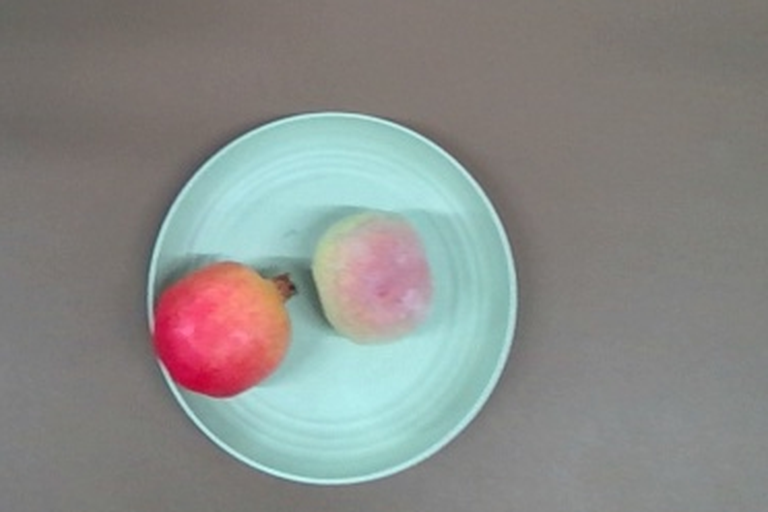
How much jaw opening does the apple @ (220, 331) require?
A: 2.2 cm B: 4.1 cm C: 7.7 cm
C: 7.7 cm
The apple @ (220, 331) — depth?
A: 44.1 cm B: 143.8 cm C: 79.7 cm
A: 44.1 cm
